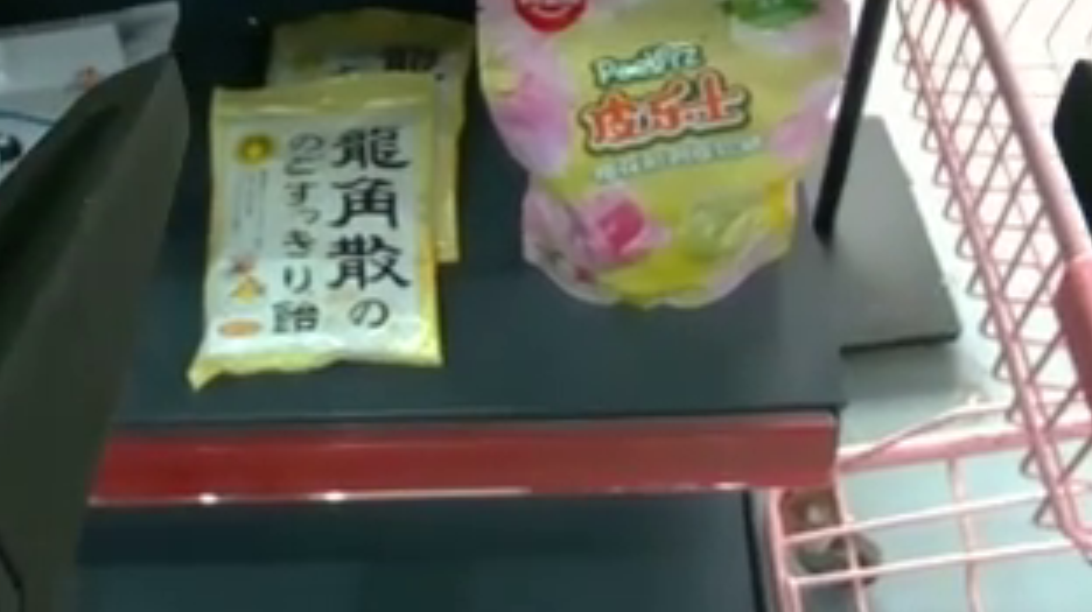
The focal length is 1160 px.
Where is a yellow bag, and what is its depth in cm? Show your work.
Pixel: (320, 232)
Edges: (206, 237), (436, 216)
Size in pixels = sqrt((436 - 206)^2 + (237 - 216)^2) = 231 px
Actual size ≈ 12.6 cm
Depth = focal length * actual size / size in pixels = 1160 * 12.6 / 231 = 63.3 cm
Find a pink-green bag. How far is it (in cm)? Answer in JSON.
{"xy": [663, 113], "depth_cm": 54.0}
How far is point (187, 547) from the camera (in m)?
0.941
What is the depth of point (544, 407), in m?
0.584
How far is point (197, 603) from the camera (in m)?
0.913
